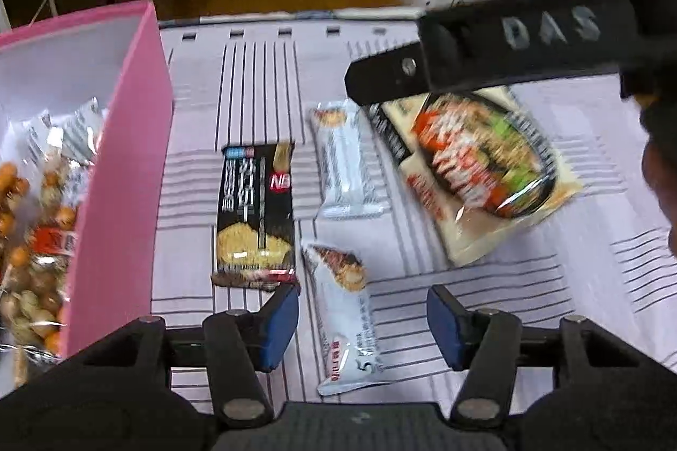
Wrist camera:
**Question:** Estimate the black cracker packet at (256,209)'s real width, not how big it looks in the image.
(a) 4.8 inches
(b) 1.4 inches
(c) 3.1 inches
(d) 2.1 inches
**Answer:** (d)

**Question:** How far from the camera would you say the black cracker packet at (256,209) is?
(a) 5.5 inches
(b) 10.6 inches
(c) 2.9 inches
(d) 20.4 inches
**Answer:** (b)

**Question:** In three-dimensional space, how far apart are the pink box at (54,64) and the black cracker packet at (256,209)?
(a) 5.1 inches
(b) 9.2 inches
**Answer:** (b)

